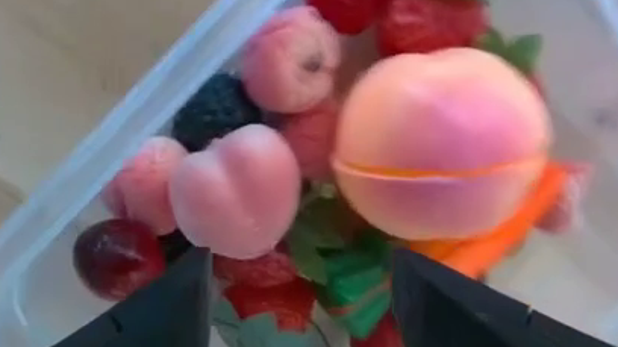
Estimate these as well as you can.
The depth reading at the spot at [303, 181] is 13.8 cm.
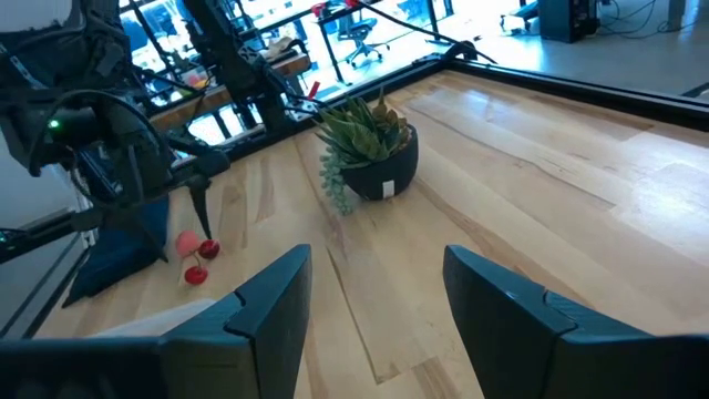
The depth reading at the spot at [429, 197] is 39.0 cm.
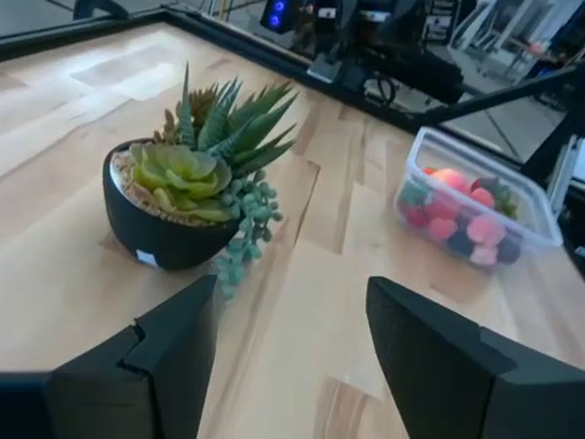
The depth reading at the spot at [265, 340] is 26.0 cm.
